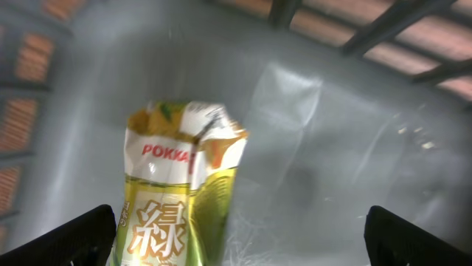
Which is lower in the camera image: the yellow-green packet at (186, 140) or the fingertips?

the fingertips

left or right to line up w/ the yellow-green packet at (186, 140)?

left

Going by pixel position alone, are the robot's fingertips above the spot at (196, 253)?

yes

